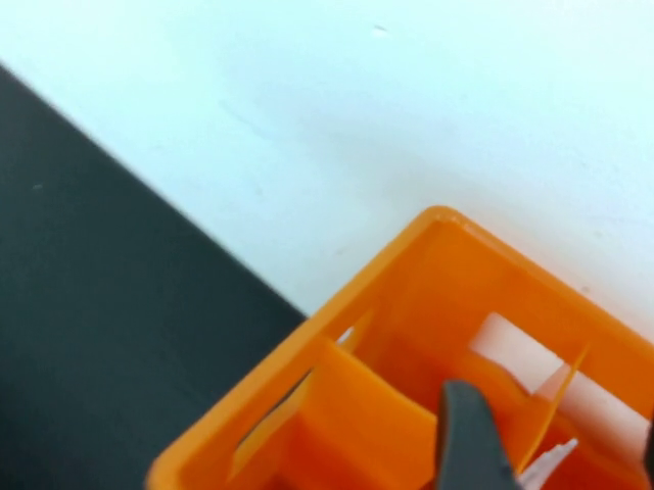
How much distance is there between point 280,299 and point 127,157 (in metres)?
0.128

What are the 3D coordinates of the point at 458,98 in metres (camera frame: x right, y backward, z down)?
(0.051, -0.237, -0.061)

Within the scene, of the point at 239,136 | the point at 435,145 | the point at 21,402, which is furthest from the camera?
the point at 239,136

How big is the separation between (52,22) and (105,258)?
0.471 ft

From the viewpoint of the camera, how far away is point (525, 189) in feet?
0.775

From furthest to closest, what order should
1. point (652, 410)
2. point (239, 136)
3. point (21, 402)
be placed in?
point (239, 136), point (21, 402), point (652, 410)

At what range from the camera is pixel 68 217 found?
34.4cm

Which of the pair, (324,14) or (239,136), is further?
(239,136)

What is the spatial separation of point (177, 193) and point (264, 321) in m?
0.098

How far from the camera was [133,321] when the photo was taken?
1.036ft

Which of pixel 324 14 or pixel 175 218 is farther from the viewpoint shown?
pixel 175 218

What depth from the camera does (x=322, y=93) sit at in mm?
274

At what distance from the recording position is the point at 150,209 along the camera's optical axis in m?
0.361

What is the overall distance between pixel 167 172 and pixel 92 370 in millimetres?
127

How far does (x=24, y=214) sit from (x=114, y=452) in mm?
145

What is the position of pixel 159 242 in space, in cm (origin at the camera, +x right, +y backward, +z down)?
(-9.3, -34.8, -0.9)

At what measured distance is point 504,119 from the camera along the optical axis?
0.757 ft

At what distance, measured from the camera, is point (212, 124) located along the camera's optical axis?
33.0 centimetres

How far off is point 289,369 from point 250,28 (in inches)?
6.40

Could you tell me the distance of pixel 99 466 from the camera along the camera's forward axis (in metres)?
0.272

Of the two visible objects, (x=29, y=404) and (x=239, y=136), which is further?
(x=239, y=136)

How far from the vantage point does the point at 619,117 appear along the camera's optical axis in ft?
0.679

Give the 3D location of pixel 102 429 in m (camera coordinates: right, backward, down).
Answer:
(-0.100, -0.282, 0.077)
